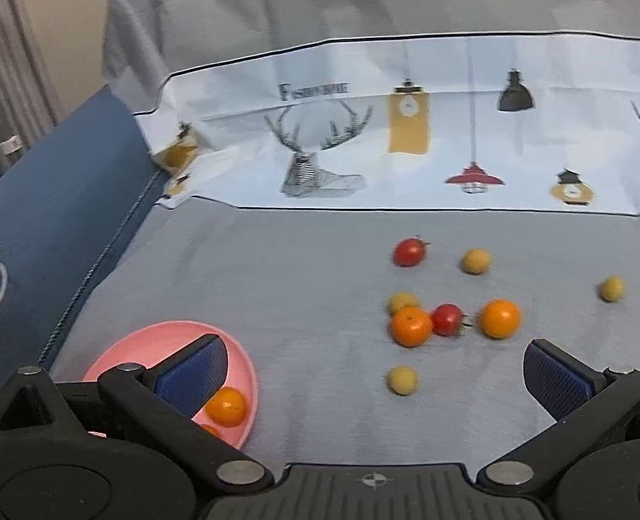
* **distance from the surface at <367, 46> to the surface at <560, 293>:** 453 mm.
* **farther from camera (the surface at <560, 293> vs the surface at <193, 133>):** The surface at <193, 133>.
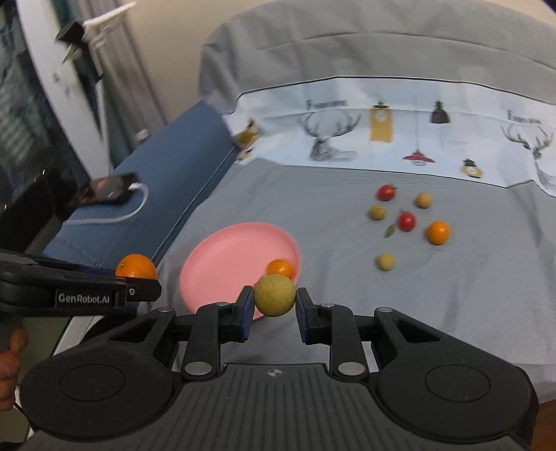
* **distance from the surface at <186, 171> to the surface at <100, 309>:** 465 mm.
* **farther from camera (the surface at <100, 309> vs the surface at <251, 206>):** The surface at <251, 206>.
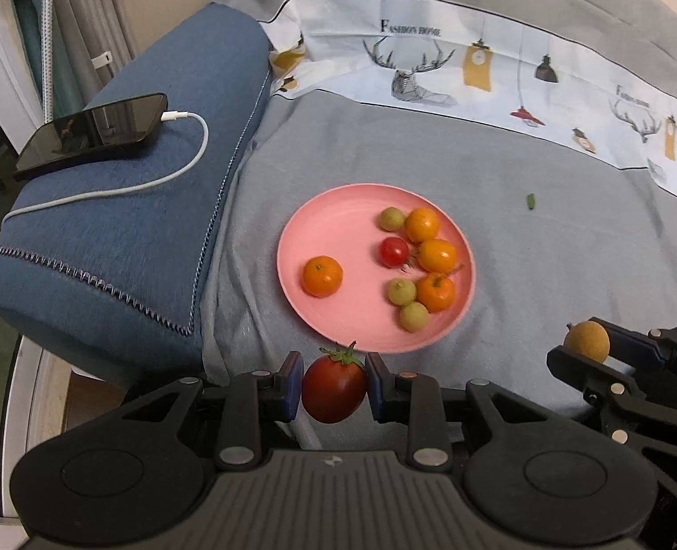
* **distance from the surface at <400, 65> to the surface at <221, 75>:** 382 mm.
* **farther from camera (the surface at <585, 353> vs the surface at <329, 228>):** The surface at <329, 228>.
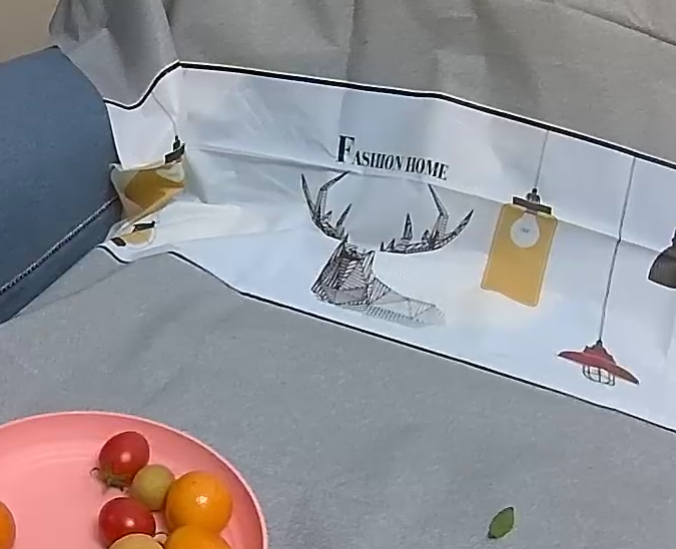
* **distance from the surface at <461, 218> to the surface at <110, 466>:** 461 mm.
